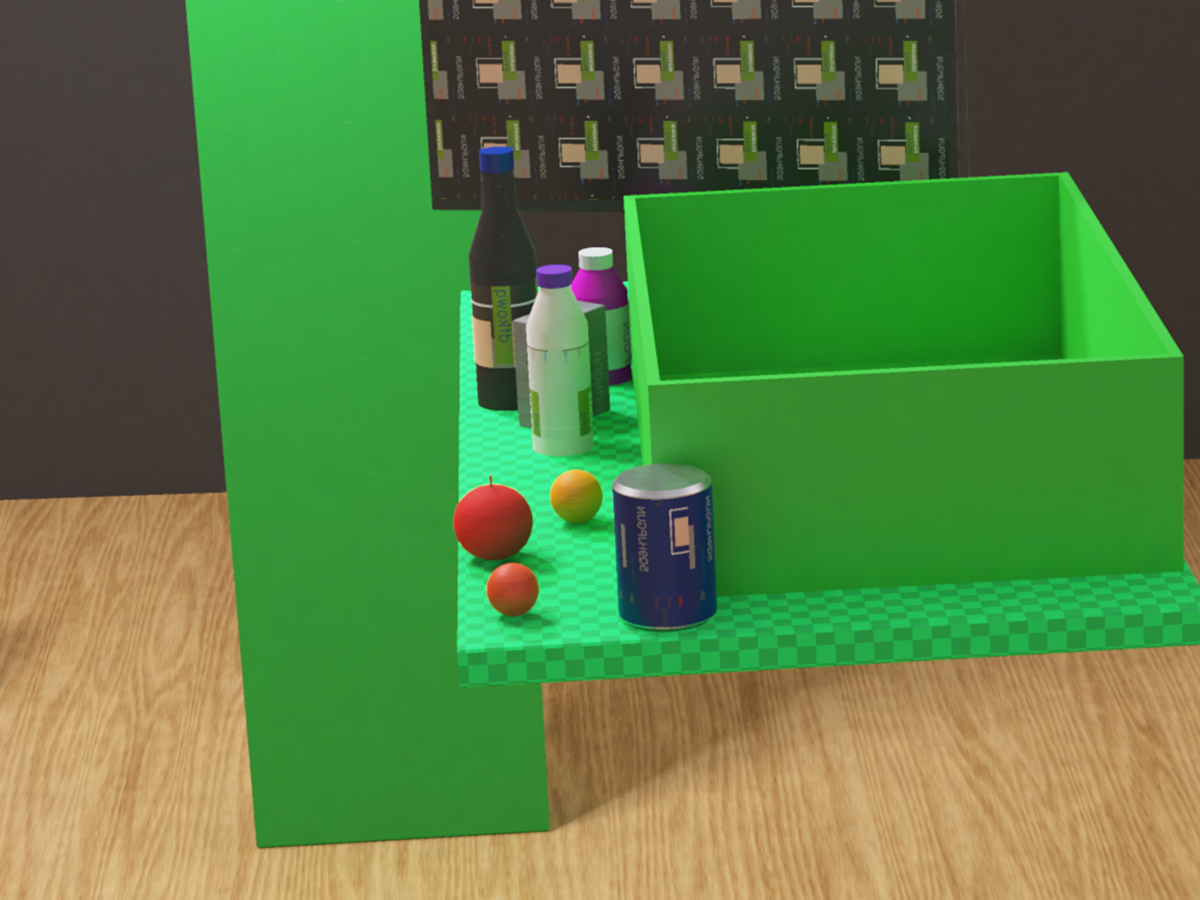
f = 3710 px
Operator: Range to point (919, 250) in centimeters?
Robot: 334
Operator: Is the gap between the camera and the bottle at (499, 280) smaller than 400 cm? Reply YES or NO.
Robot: YES
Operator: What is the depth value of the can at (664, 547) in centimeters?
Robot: 272
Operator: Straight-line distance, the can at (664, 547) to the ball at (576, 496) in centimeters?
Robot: 26
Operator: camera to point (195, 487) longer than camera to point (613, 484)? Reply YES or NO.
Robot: YES
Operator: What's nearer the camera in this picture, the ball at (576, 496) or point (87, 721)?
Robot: ball at (576, 496)
